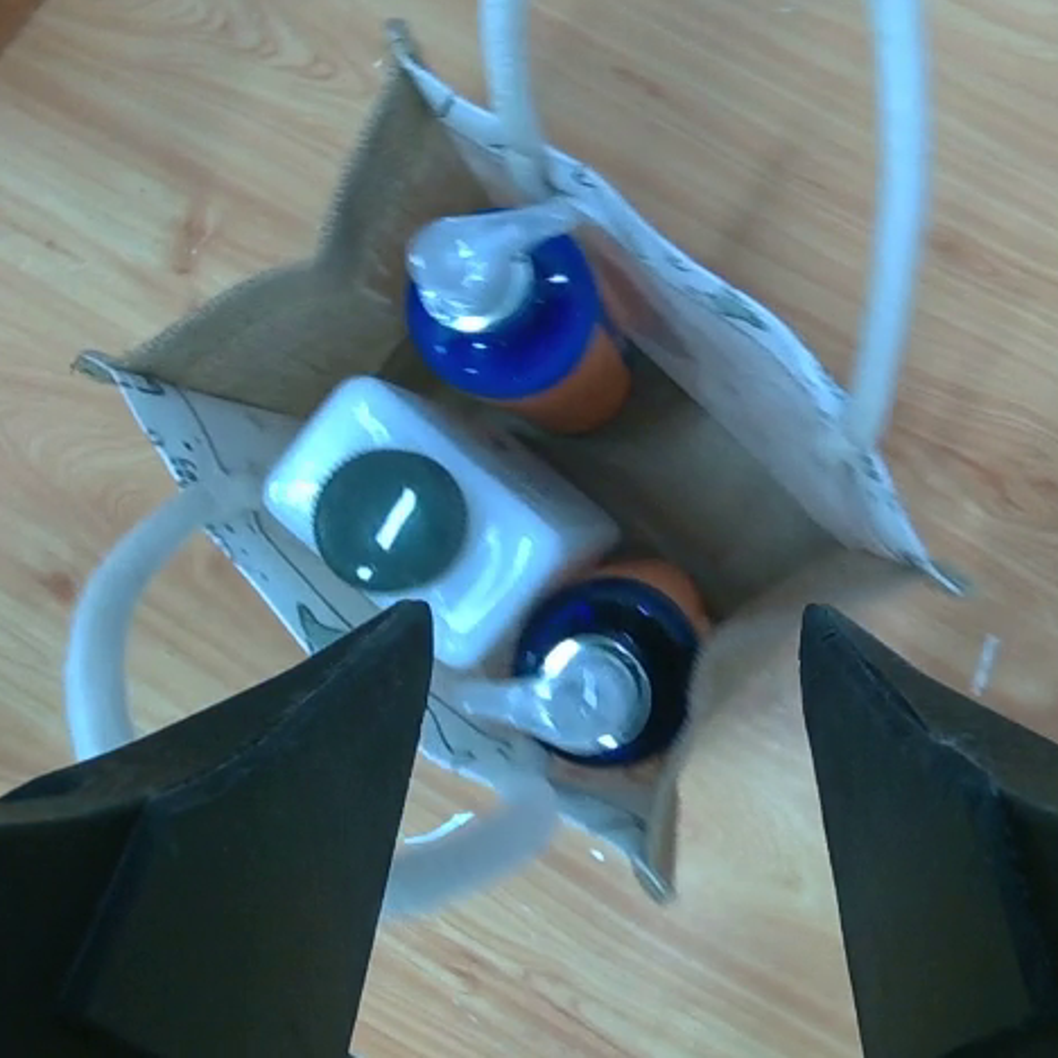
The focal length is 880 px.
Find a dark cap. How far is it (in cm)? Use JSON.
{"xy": [421, 527], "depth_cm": 21.1}
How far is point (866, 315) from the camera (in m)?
0.38
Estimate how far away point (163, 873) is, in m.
0.07
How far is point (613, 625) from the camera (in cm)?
24.4
